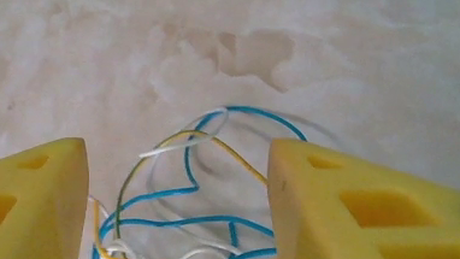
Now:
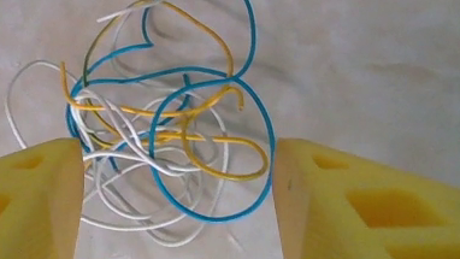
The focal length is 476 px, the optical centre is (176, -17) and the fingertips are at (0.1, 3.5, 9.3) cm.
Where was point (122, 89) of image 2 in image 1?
[159, 233]
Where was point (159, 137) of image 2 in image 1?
out of view
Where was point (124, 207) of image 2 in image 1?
out of view
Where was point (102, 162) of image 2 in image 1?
out of view
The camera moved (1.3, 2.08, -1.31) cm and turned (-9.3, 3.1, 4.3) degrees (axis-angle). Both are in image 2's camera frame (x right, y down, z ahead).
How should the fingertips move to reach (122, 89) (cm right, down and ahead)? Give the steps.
Match in image 1: (159, 233)
Lens distortion: small
Without the rotation = (159, 233) rotated by (9.3, -3.1, -4.3) degrees = (150, 143)
Shift in y = 143 - 89 = 54 px
Pixels from centre = 143 - (-17) = 160 px
Depth = (focal length · move down - pixels from centre · move ahead) / shift = (476 · 2.08 - 160 · (-1.31)) / 54 = (990.08 - (-209.6)) / 54 = 1199.68 / 54 = 22.2 cm
Right of the camera = (x - centre x) · depth / focal length = (122 - 176) · 22.2 / 476 = -2.5 cm
Down from the camera = (y - centre y) · depth / focal length = (89 - (-17)) · 22.2 / 476 = 4.9 cm
Offset = (right, down, depth) - fingertips = (-2.5, 4.9, 22.2) - (0.1, 3.5, 9.3) = (-2.6, 1.4, 12.9) cm
Would closing now pinch that exact spot? no
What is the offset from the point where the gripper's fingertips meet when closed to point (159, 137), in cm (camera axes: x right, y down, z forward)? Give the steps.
Match in image 1: out of view, so can't triangulate
Depth ≈ 19.4 cm
Right of the camera = (x - centre x) · depth / focal length = (159 - 176) · 19.4 / 476 = -0.7 cm
Down from the camera = (y - centre y) · depth / focal length = (137 - (-17)) · 19.4 / 476 = 6.3 cm
Offset = (right, down, depth) - fingertips = (-0.7, 6.3, 19.4) - (0.1, 3.5, 9.3) = (-0.8, 2.8, 10.1) cm
Would closing now pinch that exact spot? no
